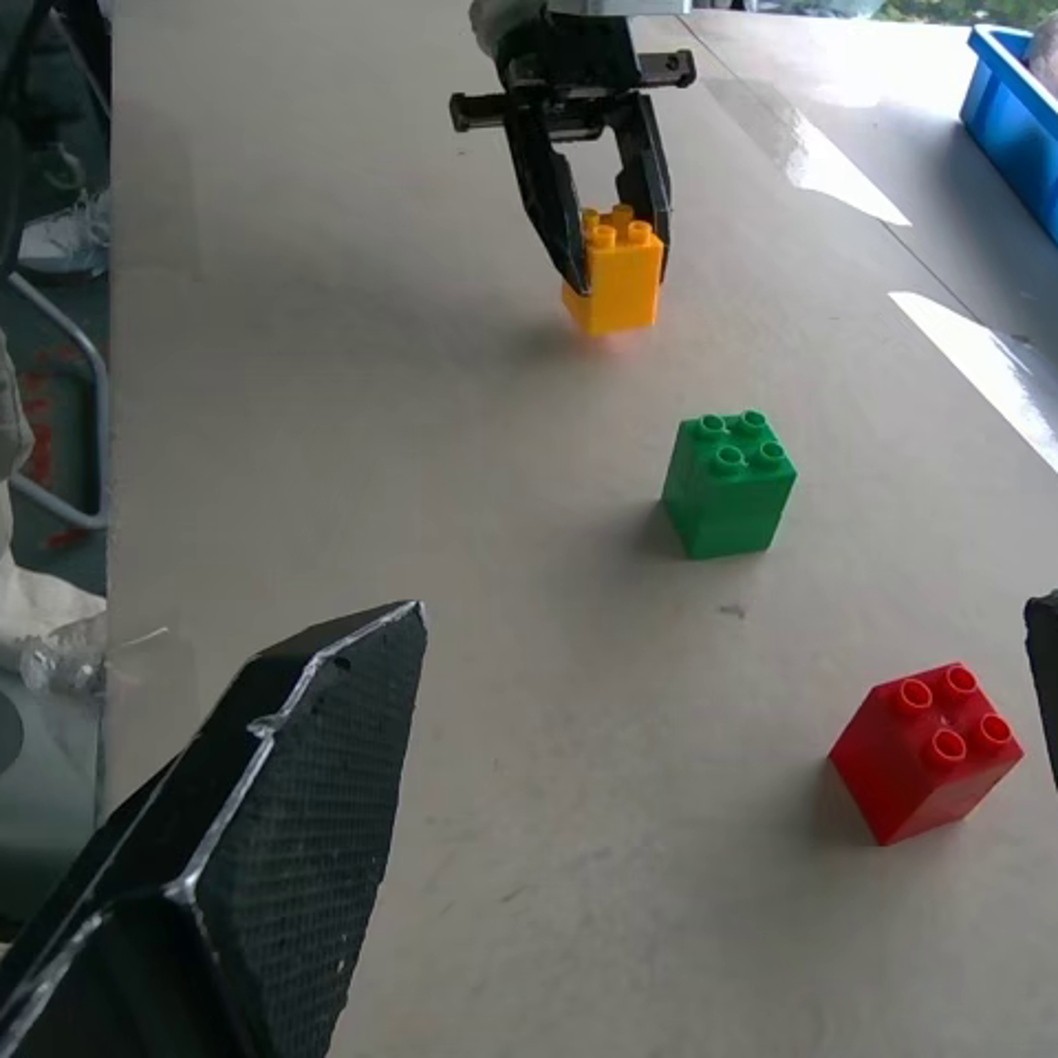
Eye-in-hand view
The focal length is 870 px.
From this photo, how wide is the red cube at pixel [924, 748]? Roughly is fine.
=> 2 in
What's the depth to the small yellow studded plastic cube at pixel [620, 243]? Roughly is fine.
=> 14 in
Between the red cube at pixel [924, 748] and the green cube at pixel [728, 483], which is at greater depth?
=> The green cube
